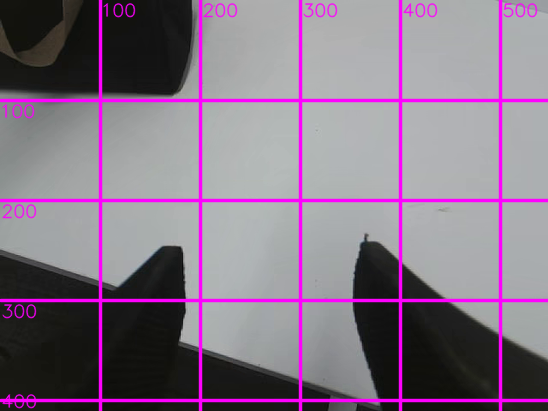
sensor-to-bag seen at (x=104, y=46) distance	40.2 centimeters.
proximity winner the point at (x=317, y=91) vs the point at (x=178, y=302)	The point at (x=178, y=302).
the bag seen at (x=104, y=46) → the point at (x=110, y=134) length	8.3 centimeters.
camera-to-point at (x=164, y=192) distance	38.9 centimeters.
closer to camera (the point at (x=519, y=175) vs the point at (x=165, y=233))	The point at (x=165, y=233).
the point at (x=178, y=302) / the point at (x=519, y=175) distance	42.1 centimeters.
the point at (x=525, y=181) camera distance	42.5 centimeters.
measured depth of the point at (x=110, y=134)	42.2 centimeters.
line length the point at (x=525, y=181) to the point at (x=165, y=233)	35.4 centimeters.
